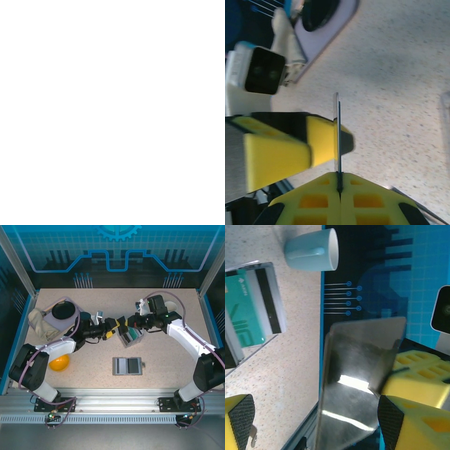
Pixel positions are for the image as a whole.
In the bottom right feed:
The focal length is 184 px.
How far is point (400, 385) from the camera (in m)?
0.12
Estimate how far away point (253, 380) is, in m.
0.32
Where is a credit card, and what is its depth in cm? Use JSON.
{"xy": [360, 379], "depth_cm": 10.4}
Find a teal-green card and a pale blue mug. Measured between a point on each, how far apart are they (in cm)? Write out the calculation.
Teal-green card: at (243, 311), depth ~ 20.6 cm
Pale blue mug: at (313, 248), depth ~ 35.7 cm
Offset across the image ~ 16.6 cm
Depth offset = 35.7 - 20.6 = 15.1 cm
Total distance = sqrt(offset across the image**2 + depth offset**2) = sqrt(16.6**2 + 15.1**2) = 22.4 cm
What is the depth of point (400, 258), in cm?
62.6
